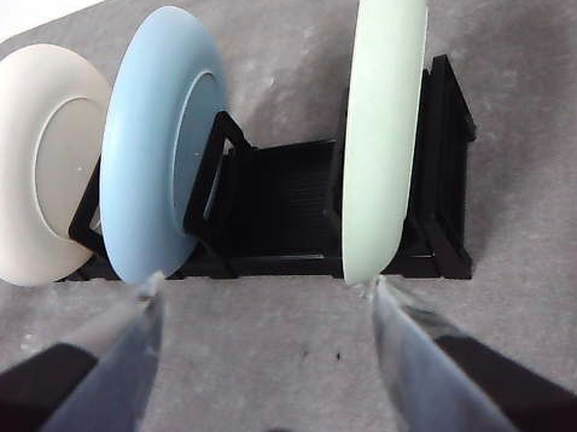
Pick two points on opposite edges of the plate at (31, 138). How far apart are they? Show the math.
Real span ≈ 18.8 cm
Edge pixels: (14, 283), (43, 44)
Apparent span = √((43 - 14)² + (283 - 44)²) = 241 px
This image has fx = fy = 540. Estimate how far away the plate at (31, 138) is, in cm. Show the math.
Distance = focal length × real span / apparent span = 540 × 18.8 / 241 = 42.1 cm
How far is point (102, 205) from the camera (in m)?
0.31
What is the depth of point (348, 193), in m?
0.24
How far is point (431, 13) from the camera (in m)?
0.48
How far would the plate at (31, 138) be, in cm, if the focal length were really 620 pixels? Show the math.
Distance = focal length × real span / apparent span = 620 × 18.8 / 241 = 48.4 cm
